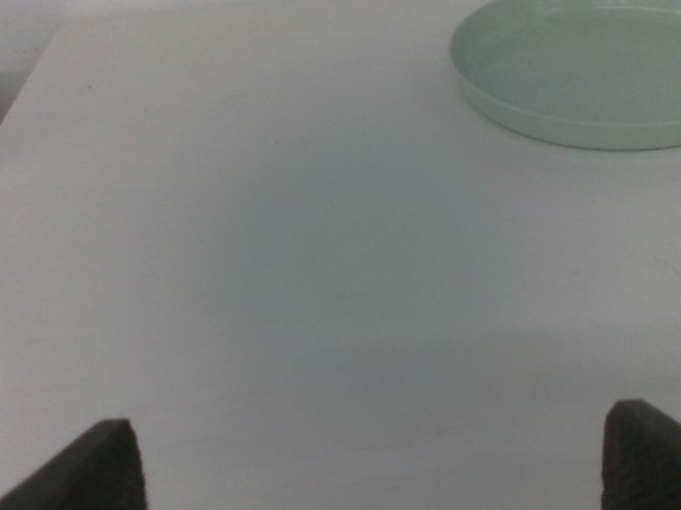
What's the fingertip-to-target distance if the target is the mint green bowl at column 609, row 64 (inches)?
Answer:
About 15.5 inches
